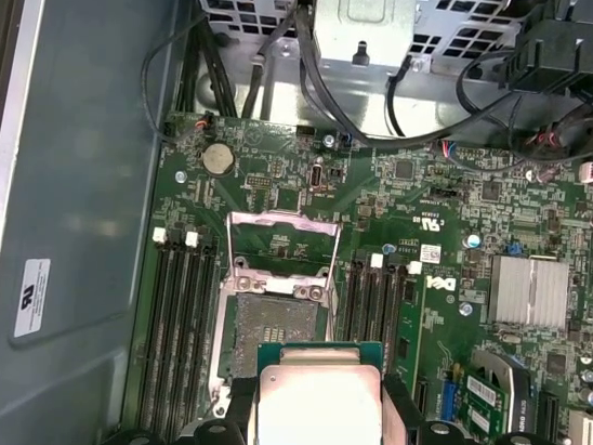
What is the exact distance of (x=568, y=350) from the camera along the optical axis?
0.900 feet

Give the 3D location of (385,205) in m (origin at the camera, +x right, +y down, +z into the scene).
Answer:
(0.059, -0.011, 0.282)

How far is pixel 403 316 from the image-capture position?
264 mm

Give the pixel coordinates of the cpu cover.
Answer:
(284,218)

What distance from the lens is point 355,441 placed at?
14.5 centimetres

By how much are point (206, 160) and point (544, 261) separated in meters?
0.226

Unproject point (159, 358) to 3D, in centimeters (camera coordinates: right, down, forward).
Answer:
(-8.6, 8.6, 27.0)

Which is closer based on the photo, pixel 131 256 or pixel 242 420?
pixel 242 420

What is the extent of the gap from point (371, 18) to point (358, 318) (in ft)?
0.567

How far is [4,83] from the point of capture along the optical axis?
136mm

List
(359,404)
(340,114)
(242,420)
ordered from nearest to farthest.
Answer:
1. (242,420)
2. (359,404)
3. (340,114)

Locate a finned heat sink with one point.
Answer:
[529, 288]

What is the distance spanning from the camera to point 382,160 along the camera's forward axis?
0.285 m

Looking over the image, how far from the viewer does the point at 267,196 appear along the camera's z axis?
0.283 metres

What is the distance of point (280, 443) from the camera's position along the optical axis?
0.144 meters

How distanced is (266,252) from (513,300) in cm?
15.8

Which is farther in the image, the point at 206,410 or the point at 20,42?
the point at 206,410

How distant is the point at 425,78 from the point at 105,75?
21.0 centimetres

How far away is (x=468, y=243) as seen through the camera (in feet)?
0.899
